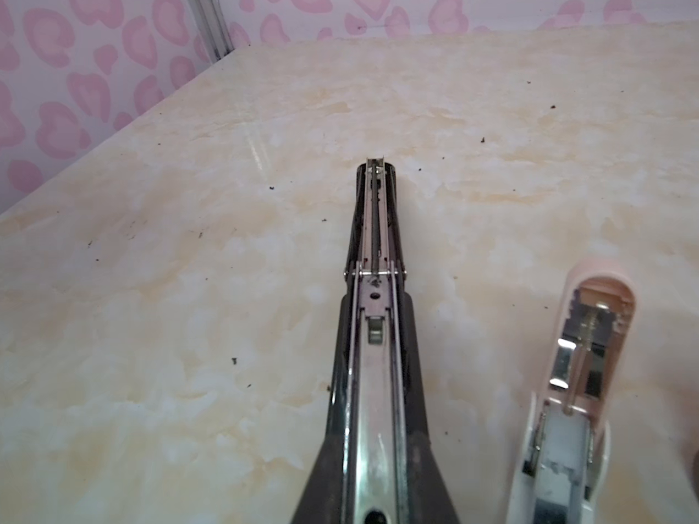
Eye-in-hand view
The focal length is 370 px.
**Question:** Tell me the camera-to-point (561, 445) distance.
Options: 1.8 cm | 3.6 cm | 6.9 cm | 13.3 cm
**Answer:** 13.3 cm

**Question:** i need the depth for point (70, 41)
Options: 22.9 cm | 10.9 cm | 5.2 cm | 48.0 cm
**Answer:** 48.0 cm

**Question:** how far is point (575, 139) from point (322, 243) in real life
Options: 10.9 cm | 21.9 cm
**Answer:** 21.9 cm

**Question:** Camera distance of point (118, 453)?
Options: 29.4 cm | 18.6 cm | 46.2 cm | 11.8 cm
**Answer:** 18.6 cm

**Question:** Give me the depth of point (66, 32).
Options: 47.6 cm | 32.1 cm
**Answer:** 47.6 cm

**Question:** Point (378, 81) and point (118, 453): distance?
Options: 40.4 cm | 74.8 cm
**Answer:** 40.4 cm

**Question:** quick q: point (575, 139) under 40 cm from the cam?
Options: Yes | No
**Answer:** Yes

